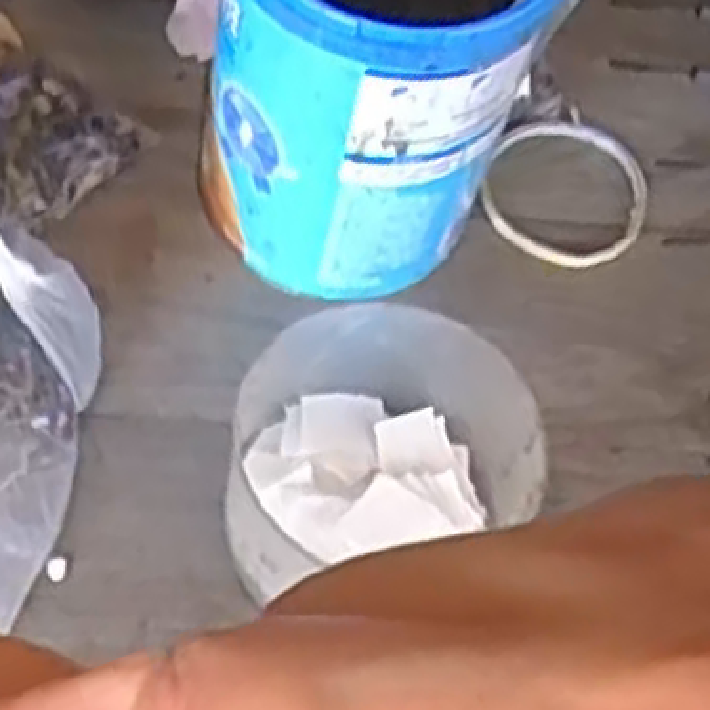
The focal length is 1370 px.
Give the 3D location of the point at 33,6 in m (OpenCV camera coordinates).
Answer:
(-0.160, -0.174, 0.674)

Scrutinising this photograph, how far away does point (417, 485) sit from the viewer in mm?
546

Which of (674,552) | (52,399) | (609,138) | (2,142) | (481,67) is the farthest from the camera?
(609,138)

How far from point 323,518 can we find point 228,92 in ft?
0.566

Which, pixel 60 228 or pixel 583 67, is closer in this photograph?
pixel 60 228

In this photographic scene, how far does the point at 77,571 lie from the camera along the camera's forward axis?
0.534 m

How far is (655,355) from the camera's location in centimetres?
62.1

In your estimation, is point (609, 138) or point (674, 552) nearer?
point (674, 552)

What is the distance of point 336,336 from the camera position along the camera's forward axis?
535mm

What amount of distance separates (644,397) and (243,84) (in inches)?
8.86

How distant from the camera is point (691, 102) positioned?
70.2cm

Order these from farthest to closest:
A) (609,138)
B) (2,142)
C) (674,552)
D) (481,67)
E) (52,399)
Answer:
(609,138)
(2,142)
(52,399)
(481,67)
(674,552)

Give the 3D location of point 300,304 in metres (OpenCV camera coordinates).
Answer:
(-0.024, -0.022, 0.607)

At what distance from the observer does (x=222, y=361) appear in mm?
589

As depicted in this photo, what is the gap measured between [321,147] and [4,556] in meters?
0.198

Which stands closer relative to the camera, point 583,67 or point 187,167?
point 187,167

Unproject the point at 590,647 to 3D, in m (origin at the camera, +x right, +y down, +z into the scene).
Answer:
(0.017, 0.021, 0.098)

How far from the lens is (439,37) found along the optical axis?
473 mm

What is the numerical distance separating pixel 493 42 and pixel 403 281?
149 mm

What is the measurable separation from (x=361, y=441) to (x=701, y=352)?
0.173 metres

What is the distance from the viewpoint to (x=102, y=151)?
0.617 metres

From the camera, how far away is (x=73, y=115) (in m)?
0.615

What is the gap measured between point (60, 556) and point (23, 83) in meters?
0.217
